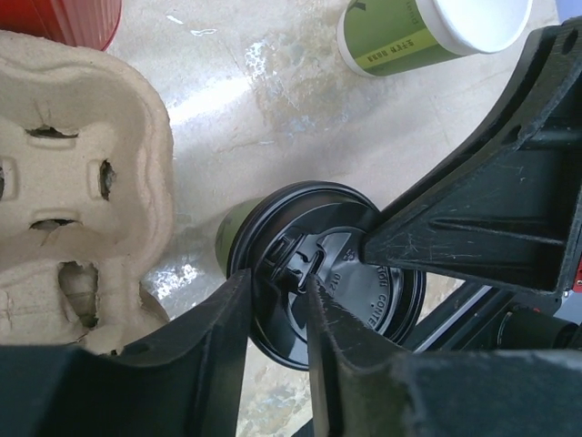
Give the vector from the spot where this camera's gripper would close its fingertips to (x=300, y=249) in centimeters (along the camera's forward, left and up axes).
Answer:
(0.5, -1.0, 1.2)

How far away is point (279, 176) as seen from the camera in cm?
27.4

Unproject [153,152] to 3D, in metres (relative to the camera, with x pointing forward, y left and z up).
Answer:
(0.157, 0.064, 0.031)

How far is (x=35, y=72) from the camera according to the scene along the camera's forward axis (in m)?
0.139

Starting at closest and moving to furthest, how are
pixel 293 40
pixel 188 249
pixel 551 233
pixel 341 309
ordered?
pixel 341 309, pixel 551 233, pixel 188 249, pixel 293 40

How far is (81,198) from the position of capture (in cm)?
18.1

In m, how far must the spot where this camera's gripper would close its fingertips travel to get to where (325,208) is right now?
0.037

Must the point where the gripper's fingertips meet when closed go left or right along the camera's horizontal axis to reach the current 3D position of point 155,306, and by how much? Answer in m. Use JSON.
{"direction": "left", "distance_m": 0.065}

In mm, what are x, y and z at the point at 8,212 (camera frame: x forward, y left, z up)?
(167, 137, 4)

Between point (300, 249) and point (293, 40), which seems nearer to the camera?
point (300, 249)

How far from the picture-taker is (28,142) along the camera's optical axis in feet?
0.555

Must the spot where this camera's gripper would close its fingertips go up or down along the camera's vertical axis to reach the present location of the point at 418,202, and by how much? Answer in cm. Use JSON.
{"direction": "up", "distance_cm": 3.3}

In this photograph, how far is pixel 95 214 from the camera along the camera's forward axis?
0.603 ft

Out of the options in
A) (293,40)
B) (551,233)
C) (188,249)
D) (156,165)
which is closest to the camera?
(551,233)

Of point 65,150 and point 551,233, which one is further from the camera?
point 65,150

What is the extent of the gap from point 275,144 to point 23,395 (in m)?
0.251

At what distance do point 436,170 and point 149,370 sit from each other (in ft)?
0.524

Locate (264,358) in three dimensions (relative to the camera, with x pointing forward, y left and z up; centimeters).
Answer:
(28.3, 2.6, -10.9)

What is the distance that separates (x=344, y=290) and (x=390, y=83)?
222 millimetres

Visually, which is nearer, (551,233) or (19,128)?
(551,233)

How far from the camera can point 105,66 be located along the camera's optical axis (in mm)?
147

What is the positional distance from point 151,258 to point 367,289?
0.102m

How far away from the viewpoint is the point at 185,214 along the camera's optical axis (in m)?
0.245

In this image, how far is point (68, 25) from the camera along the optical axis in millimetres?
155

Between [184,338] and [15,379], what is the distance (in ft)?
0.163

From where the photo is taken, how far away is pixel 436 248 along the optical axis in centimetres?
15.6
